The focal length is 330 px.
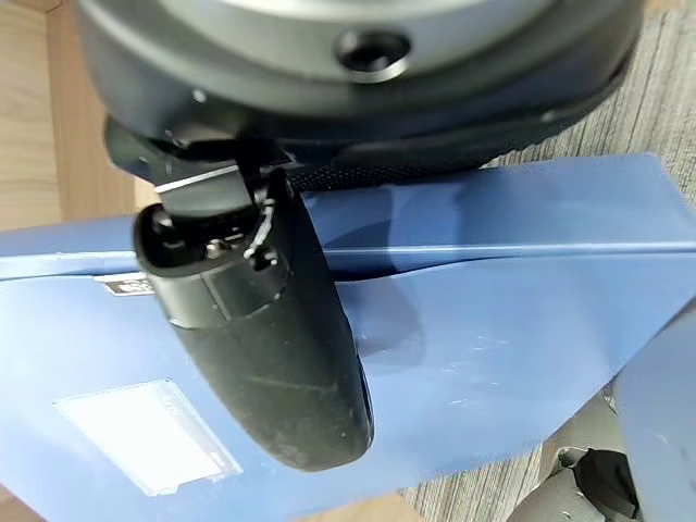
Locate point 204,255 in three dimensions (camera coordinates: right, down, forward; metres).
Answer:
(-0.027, -0.003, 0.061)

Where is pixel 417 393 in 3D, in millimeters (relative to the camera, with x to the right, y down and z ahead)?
(29, 51, 138)

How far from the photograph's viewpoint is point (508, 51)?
3.9 cm

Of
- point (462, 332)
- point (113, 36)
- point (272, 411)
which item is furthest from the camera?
point (462, 332)

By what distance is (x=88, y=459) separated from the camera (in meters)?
0.155

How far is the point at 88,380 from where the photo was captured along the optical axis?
11.7cm

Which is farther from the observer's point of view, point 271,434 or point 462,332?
point 462,332

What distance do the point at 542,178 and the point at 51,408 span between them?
19.5 centimetres

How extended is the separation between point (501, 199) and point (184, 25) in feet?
0.301

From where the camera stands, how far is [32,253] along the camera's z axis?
79mm

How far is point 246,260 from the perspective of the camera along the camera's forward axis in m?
0.053

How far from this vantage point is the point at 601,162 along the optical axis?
0.103 metres

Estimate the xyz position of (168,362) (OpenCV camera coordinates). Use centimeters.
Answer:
(-6.3, 3.2, 11.5)

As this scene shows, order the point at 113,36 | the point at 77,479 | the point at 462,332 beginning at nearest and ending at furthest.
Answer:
the point at 113,36, the point at 462,332, the point at 77,479

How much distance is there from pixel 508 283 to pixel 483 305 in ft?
0.034

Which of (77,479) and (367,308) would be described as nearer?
(367,308)

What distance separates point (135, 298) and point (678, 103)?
66.2 centimetres

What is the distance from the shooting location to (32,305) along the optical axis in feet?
0.292

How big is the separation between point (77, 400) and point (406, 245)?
13.7cm

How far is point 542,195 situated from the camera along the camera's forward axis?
9.9 cm

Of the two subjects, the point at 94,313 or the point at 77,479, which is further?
the point at 77,479

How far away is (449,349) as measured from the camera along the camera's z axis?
0.118 m

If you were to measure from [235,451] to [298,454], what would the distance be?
0.100m
